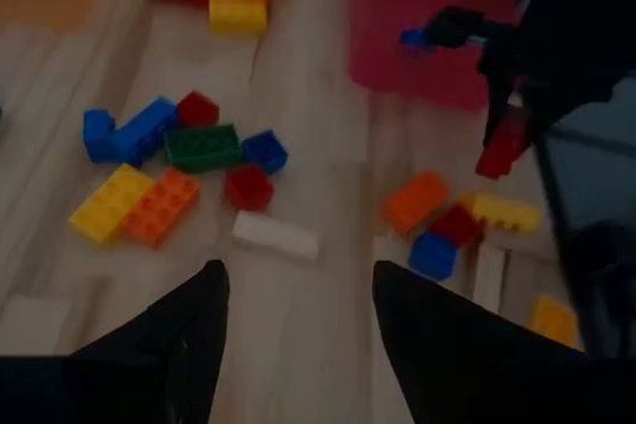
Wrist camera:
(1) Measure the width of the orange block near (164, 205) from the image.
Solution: 34 millimeters
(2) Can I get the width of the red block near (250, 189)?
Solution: 37 millimeters
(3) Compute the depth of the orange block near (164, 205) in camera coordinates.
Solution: 306 millimeters
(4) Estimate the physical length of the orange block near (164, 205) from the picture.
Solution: 67 millimeters
